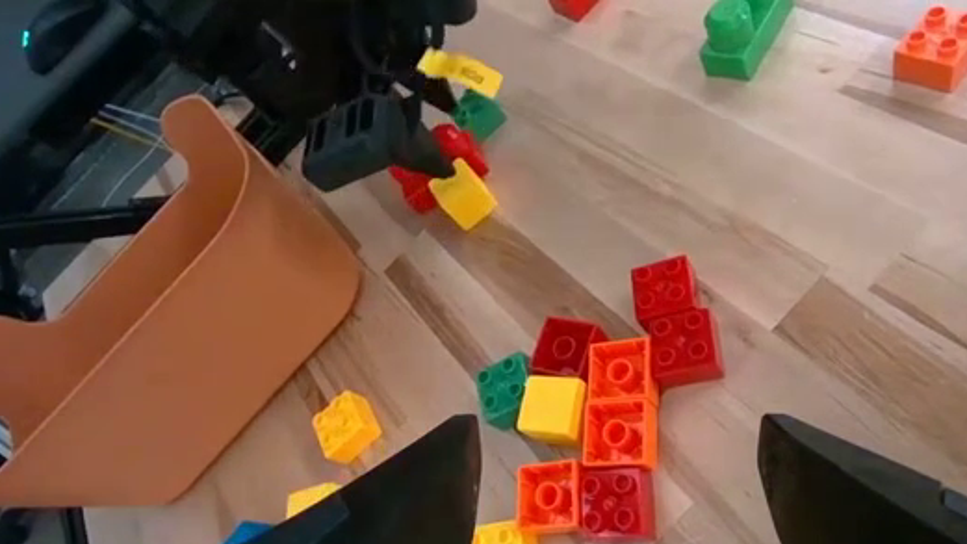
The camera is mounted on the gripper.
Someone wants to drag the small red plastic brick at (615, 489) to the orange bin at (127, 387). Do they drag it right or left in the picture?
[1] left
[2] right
1
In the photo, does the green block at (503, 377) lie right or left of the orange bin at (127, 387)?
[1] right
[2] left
1
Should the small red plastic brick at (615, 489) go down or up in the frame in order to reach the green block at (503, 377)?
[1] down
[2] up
2
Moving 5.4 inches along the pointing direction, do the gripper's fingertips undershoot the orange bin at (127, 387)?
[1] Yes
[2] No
1
